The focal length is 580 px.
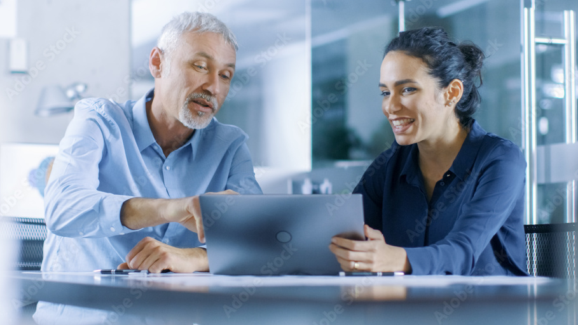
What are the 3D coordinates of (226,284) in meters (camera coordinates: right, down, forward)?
(-0.09, 0.17, 0.82)

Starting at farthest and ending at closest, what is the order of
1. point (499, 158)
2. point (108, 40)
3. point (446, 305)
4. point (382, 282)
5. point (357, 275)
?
1. point (108, 40)
2. point (499, 158)
3. point (357, 275)
4. point (382, 282)
5. point (446, 305)

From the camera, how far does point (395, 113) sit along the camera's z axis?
167 cm

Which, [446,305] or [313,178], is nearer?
[446,305]

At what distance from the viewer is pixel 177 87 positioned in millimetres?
1797

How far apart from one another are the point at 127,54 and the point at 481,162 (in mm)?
3081

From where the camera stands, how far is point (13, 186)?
373 centimetres

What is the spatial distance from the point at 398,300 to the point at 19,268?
1303mm

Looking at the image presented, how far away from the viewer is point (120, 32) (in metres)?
4.07

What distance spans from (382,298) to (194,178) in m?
1.18

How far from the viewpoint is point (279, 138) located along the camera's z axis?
4157mm

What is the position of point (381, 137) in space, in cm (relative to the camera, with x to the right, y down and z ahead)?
(68, -18, 424)

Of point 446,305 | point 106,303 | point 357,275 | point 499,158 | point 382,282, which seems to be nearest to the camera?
point 446,305

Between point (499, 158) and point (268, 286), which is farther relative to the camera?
point (499, 158)

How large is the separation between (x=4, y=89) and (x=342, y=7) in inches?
95.3

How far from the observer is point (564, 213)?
264cm

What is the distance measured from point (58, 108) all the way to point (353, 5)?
2.18 meters

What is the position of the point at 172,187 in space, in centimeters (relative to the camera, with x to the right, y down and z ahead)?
(-34, 7, 170)

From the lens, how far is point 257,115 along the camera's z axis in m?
4.10

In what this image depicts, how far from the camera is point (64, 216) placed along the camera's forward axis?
1.42m

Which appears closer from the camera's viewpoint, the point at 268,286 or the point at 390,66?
the point at 268,286

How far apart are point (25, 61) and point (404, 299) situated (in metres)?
3.93

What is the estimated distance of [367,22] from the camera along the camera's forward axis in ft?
13.9
